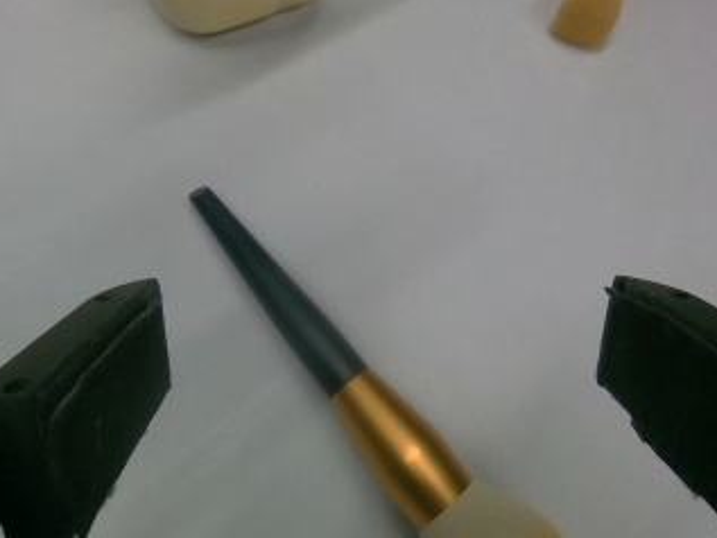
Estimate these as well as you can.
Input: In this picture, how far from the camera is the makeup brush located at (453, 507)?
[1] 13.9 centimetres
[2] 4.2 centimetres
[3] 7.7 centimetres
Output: 1
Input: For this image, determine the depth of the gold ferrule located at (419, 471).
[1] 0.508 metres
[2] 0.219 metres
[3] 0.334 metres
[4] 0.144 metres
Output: 4
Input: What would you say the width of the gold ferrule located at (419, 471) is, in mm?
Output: 22 millimetres
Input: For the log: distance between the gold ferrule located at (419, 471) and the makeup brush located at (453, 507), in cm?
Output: 1.3 centimetres
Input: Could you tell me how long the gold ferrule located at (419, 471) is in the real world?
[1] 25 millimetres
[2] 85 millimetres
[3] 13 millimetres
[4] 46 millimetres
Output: 4
